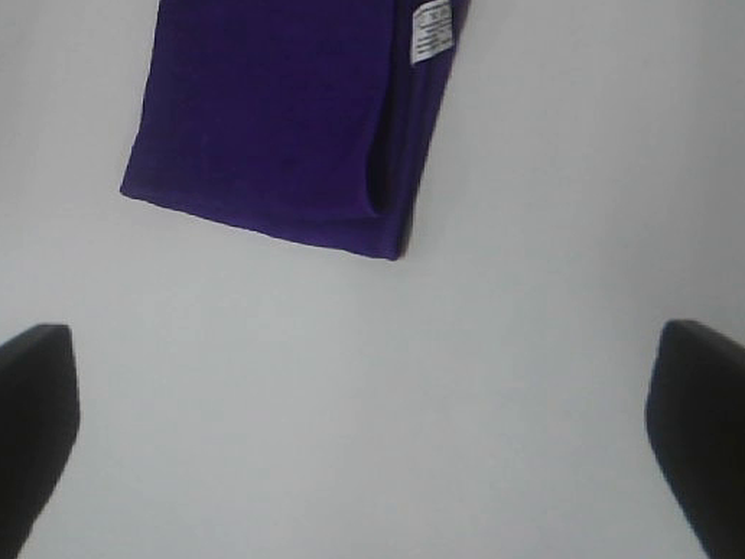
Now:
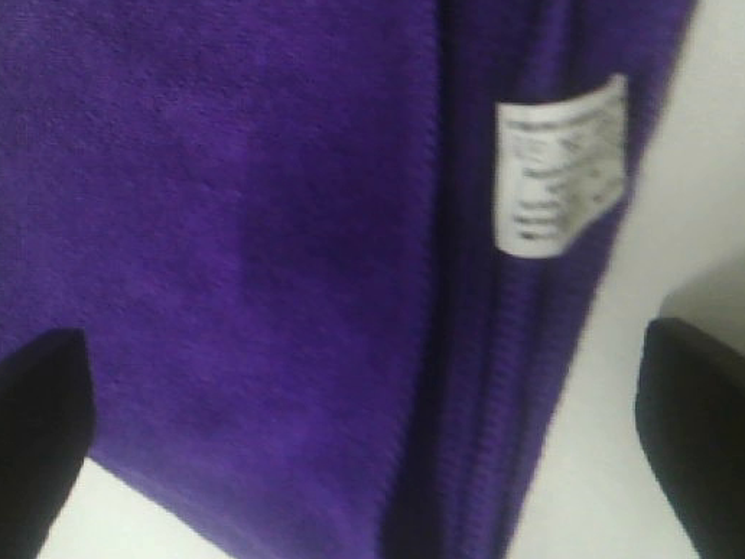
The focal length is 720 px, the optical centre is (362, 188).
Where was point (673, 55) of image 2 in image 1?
[466, 0]
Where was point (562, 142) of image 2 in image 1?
[430, 14]
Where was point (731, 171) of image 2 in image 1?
[485, 35]
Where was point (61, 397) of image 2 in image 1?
on the gripper
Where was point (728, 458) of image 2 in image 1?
on the gripper
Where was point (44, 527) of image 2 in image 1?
on the gripper
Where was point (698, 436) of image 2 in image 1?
on the gripper
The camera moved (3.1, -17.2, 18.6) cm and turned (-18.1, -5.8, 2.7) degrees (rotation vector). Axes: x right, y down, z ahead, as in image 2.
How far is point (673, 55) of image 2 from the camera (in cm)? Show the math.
Same point in image 1: (466, 0)
Lens distortion: small
Without the rotation = (466, 0) rotated by (18.1, 5.8, -2.7) degrees = (548, -290)
Parallax in y = -290 - 55 = -345 px
Pixels from centre = -290 - 188 = -478 px
Depth = (focal length * move down - pixels from centre * move ahead) / parallax = (720 * (-17.2) - (-478) * 18.6) / (-345) = (-12384 - (-8890.8)) / (-345) = -3493.2 / (-345) = 10.1 cm
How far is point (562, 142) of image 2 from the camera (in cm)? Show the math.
Same point in image 1: (430, 14)
Lens distortion: small
Without the rotation = (430, 14) rotated by (18.1, 5.8, -2.7) degrees = (505, -267)
Parallax in y = -267 - 142 = -409 px
Pixels from centre = -267 - 188 = -455 px
Depth = (focal length * move down - pixels from centre * move ahead) / parallax = (720 * (-17.2) - (-455) * 18.6) / (-409) = (-12384 - (-8463)) / (-409) = -3921 / (-409) = 9.6 cm
